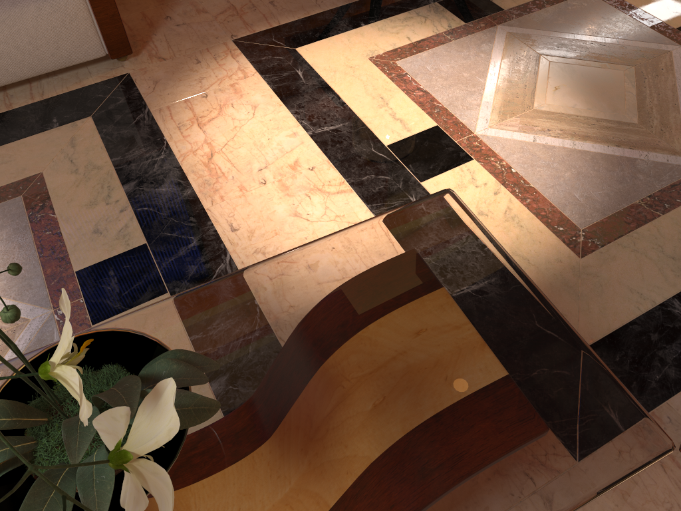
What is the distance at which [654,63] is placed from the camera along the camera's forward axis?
2.58m

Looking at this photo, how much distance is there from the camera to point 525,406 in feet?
3.54

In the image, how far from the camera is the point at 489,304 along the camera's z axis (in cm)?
122

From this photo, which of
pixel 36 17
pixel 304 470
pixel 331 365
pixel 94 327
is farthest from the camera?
pixel 36 17

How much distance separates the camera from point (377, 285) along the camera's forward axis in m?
1.26

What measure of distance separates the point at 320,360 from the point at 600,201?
4.47ft

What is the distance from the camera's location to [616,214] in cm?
202

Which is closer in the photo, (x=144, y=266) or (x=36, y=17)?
(x=144, y=266)

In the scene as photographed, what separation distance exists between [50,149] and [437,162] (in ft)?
5.01

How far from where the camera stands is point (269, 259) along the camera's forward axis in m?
1.32

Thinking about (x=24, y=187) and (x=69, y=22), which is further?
(x=69, y=22)

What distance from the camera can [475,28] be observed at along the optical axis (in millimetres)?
2818

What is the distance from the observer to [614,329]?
173 centimetres

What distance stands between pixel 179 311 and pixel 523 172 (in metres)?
1.43

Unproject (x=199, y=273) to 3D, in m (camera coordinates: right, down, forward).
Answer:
(-0.46, 0.13, 1.92)

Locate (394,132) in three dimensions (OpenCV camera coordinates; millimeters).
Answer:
(215, -394, 2342)

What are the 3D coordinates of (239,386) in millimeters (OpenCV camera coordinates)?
(-192, 295, 1122)

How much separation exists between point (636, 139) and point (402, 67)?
101 centimetres

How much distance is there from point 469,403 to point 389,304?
258 mm

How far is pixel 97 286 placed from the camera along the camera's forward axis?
6.23 ft

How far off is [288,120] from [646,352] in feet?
5.04

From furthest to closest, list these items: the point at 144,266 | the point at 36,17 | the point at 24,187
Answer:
the point at 36,17
the point at 24,187
the point at 144,266

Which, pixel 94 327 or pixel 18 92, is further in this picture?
pixel 18 92
